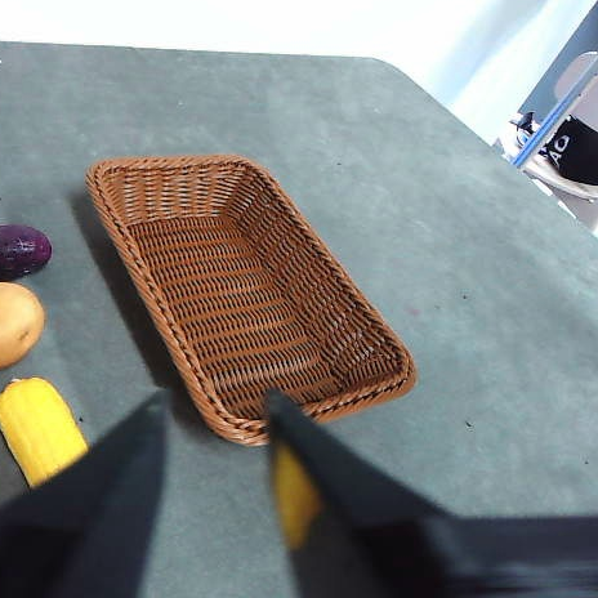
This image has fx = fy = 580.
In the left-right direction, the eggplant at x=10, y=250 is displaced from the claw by 16.1 centimeters to the left.
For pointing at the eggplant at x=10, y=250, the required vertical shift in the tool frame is down.
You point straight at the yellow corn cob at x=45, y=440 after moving 10.4 centimeters to the left and 13.8 centimeters down.
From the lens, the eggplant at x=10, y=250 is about 45.8 centimeters away.
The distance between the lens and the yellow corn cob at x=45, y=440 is 35.5 centimeters.
